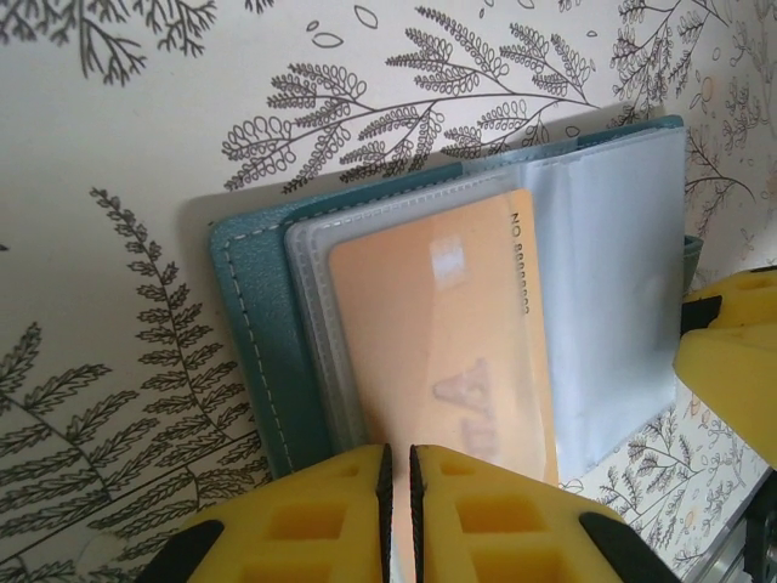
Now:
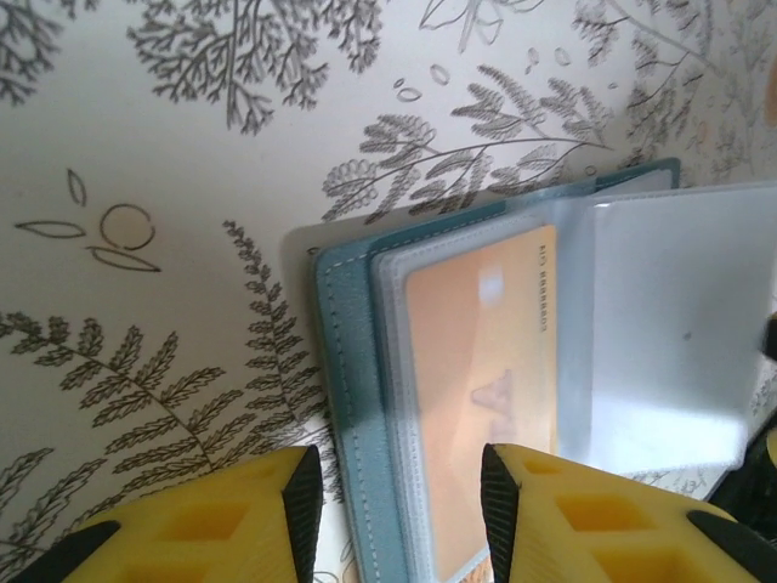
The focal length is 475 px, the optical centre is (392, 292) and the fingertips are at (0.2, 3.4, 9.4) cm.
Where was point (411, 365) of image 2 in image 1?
[346, 355]
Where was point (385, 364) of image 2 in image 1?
[314, 355]
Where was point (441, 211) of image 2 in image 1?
[382, 177]
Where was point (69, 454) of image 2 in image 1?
out of view
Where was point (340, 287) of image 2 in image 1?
[246, 264]
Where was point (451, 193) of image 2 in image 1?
[393, 157]
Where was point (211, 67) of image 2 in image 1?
[52, 1]
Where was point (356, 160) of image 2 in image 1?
[263, 117]
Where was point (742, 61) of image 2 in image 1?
[751, 8]
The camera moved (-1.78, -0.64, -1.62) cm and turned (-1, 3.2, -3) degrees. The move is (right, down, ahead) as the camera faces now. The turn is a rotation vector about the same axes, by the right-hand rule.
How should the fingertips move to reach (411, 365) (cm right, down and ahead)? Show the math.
In image 1: (346, 355)
Lens distortion: small
With the camera's turn undone = (346, 355) rotated by (1, -3.2, 3) degrees = (316, 344)
Shift in x = 316 - 411 = -95 px
Pixels from centre = 316 - 392 = -76 px
Depth = (focal length * move right - pixels from centre * move ahead) / shift = (475 * (-1.78) - (-76) * (-1.62)) / (-95) = (-845.5 - 123.12) / (-95) = -968.62 / (-95) = 10.2 cm
Right of the camera = (x - centre x) * depth / focal length = (411 - 392) * 10.2 / 475 = 0.4 cm
Down from the camera = (y - centre y) * depth / focal length = (365 - 292) * 10.2 / 475 = 1.6 cm
Offset = (right, down, depth) - fingertips = (0.4, 1.6, 10.2) - (0.2, 3.4, 9.4) = (0.2, -1.8, 0.8) cm
Would closing now pinch that exact spot? no
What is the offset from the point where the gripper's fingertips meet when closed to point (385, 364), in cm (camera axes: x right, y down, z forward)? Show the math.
In image 1: (314, 355)
Lens distortion: small
With the camera's turn undone = (314, 355) rotated by (1, -3.2, 3) degrees = (284, 342)
Shift in x = 284 - 385 = -101 px
Pixels from centre = 284 - 392 = -108 px
Depth = (focal length * move right - pixels from centre * move ahead) / shift = (475 * (-1.78) - (-108) * (-1.62)) / (-101) = (-845.5 - 174.96) / (-101) = -1020.46 / (-101) = 10.1 cm
Right of the camera = (x - centre x) * depth / focal length = (385 - 392) * 10.1 / 475 = -0.1 cm
Down from the camera = (y - centre y) * depth / focal length = (364 - 292) * 10.1 / 475 = 1.5 cm
Offset = (right, down, depth) - fingertips = (-0.1, 1.5, 10.1) - (0.2, 3.4, 9.4) = (-0.3, -1.9, 0.7) cm
Would closing now pinch that exact spot? maybe
